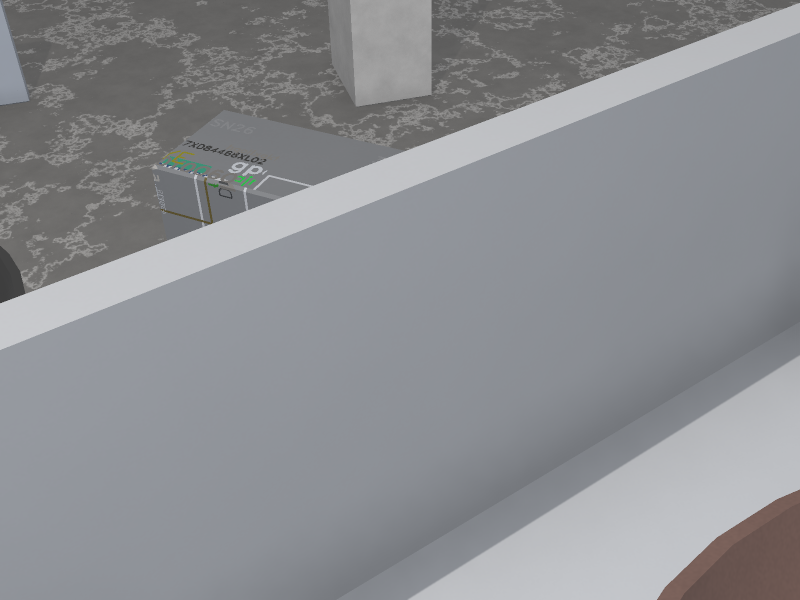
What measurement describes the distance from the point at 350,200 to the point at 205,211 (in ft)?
0.257

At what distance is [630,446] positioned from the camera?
0.948 ft

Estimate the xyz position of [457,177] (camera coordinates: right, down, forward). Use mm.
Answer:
(12, -25, 193)

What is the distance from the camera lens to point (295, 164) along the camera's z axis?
24.8 cm

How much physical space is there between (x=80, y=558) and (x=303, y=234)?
0.254 ft

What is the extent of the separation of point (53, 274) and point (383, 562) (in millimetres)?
1477

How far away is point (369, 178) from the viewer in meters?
0.190

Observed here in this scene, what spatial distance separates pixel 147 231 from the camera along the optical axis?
1701 mm

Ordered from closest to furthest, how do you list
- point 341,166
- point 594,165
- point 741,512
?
point 594,165 < point 341,166 < point 741,512

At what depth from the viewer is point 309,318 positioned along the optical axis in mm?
190

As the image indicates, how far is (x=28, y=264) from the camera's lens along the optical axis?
64.27 inches

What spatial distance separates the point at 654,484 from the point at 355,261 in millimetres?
135

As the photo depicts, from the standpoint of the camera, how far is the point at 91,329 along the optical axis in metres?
0.161

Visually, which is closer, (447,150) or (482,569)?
(447,150)

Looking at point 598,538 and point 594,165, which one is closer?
point 594,165

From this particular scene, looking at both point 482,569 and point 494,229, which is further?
point 482,569

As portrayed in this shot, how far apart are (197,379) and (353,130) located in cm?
182.3

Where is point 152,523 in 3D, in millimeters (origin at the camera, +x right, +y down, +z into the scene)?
(-50, 45, 194)

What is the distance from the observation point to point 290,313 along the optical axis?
0.186 meters

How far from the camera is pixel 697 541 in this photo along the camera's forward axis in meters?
0.262

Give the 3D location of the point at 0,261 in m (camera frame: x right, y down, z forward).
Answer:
(-0.129, -0.012, 0.310)

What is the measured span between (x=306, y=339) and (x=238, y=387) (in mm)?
16

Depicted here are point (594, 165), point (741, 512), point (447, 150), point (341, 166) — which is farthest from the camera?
point (741, 512)
